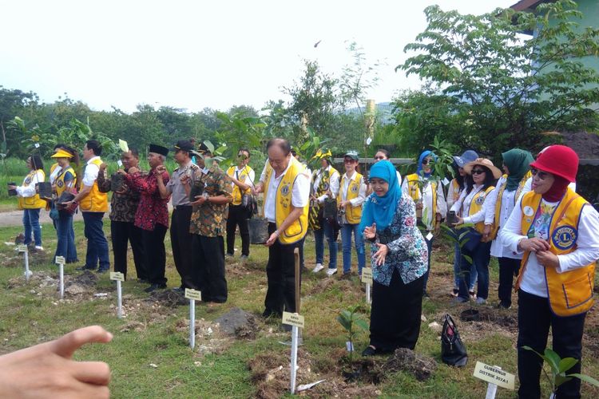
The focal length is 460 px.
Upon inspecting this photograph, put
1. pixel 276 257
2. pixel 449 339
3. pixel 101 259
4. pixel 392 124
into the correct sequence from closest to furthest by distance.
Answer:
pixel 449 339 < pixel 276 257 < pixel 101 259 < pixel 392 124

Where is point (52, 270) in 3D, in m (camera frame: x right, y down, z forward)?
(-4.17, 1.21, 7.74)

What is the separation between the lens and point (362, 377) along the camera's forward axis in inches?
150

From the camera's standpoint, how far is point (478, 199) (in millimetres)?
5609

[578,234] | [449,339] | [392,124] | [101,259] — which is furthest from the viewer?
[392,124]

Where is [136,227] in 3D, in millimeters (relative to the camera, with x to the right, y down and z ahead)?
(-2497, 434, 7016)

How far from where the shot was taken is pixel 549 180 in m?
3.01

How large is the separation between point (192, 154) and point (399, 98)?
5325mm

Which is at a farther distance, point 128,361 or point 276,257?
point 276,257

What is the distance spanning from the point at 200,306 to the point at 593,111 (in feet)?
23.8

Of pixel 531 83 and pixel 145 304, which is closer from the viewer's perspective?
pixel 145 304

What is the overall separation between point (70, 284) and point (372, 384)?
16.2ft

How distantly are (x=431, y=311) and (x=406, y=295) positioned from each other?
1.54 m

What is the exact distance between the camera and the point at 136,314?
5.62m

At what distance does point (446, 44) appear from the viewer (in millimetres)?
8141

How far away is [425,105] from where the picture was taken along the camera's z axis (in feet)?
28.1

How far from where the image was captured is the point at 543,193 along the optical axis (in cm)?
307

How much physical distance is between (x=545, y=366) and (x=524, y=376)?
2.59 feet

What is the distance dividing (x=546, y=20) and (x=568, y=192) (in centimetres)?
594

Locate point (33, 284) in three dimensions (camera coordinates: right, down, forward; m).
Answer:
(-4.02, 1.29, 6.95)

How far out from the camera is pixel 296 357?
3703 millimetres

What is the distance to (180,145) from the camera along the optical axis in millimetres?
5988

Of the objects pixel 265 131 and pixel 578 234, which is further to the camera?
pixel 265 131
